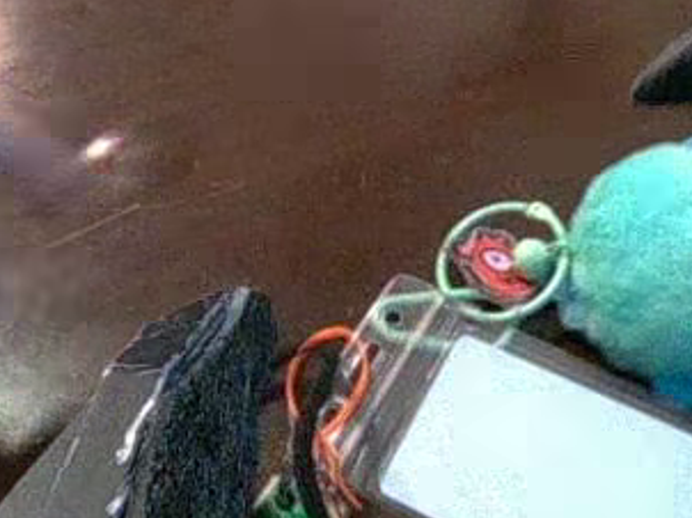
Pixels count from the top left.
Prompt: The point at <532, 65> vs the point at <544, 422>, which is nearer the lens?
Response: The point at <544, 422> is closer to the camera.

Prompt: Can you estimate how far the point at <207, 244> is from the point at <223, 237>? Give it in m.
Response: Close to 0.005m.

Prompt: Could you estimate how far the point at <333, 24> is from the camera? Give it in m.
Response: Roughly 0.351m.

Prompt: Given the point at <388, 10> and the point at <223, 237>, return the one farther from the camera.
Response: The farther one is the point at <388, 10>.

